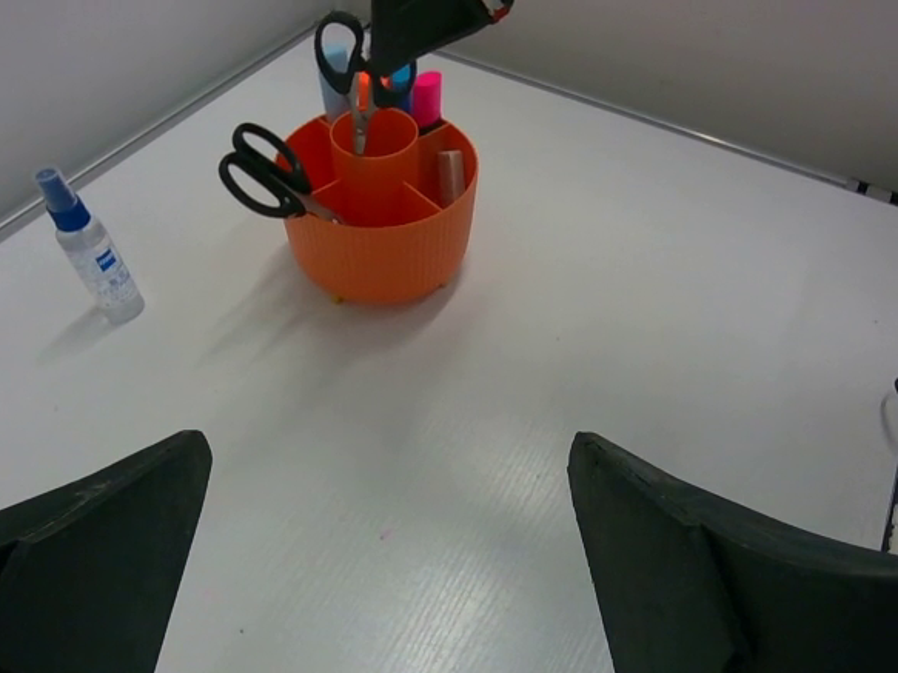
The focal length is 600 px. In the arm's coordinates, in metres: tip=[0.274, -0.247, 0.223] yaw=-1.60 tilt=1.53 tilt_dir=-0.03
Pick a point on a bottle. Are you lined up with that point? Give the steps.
Bottle: at (90, 251)
Where the gripper would land if lowered vertically: (406, 656)
Offset right in the image ≈ -0.217 m
Offset up in the image ≈ 0.243 m
Image right, in the arm's axes = (cos(yaw), sin(yaw)) = (cos(-1.60), sin(-1.60)) = (-0.029, -1.000)
Image up, in the arm's axes = (-sin(yaw), cos(yaw)) = (1.000, -0.029)
Move = offset right × image right + offset up × image up = -0.217 × (-0.029, -1.000) + 0.243 × (1.000, -0.029) = (0.249, 0.210) m
New position = tip + move = (0.274, -0.247) + (0.249, 0.210) = (0.523, -0.037) m
Distance to move = √(0.249² + 0.210²) = 0.326 m
Lined up (within 0.02 m)? 0.326 ≥ 0.02, so no
